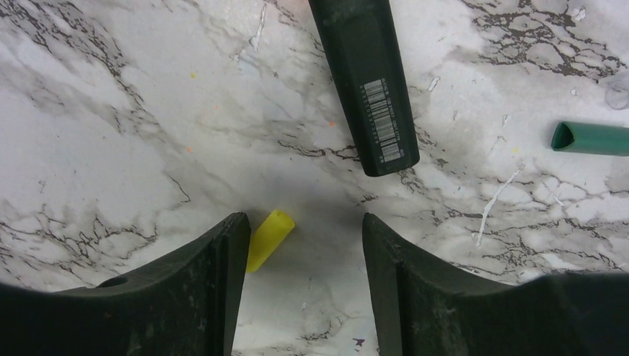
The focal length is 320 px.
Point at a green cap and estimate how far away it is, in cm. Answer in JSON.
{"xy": [590, 138], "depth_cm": 13.0}
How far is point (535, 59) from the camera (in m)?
0.129
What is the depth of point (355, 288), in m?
0.164
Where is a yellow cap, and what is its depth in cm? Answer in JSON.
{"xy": [269, 239], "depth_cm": 15.1}
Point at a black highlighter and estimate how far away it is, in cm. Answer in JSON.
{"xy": [363, 82], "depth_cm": 11.9}
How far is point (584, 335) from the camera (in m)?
0.030
